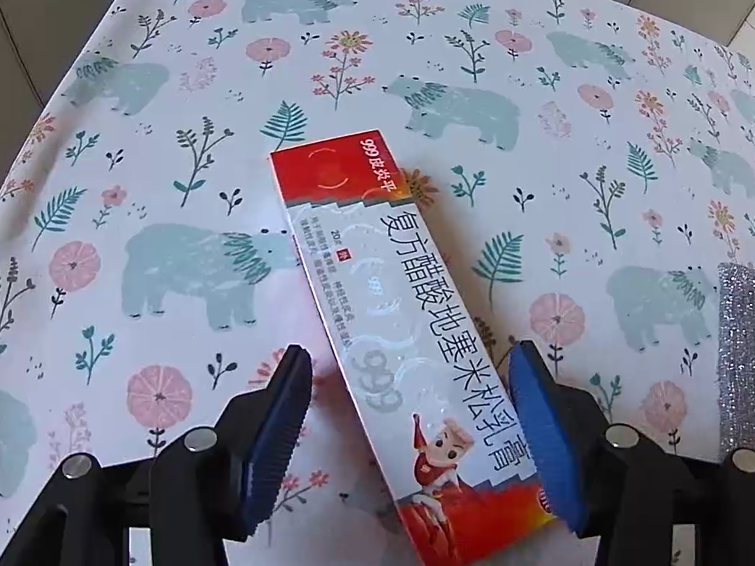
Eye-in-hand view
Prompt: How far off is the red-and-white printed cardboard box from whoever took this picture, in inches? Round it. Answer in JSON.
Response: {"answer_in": 4}

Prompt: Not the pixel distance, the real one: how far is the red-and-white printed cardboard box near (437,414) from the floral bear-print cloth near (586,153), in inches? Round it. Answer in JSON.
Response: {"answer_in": 6}

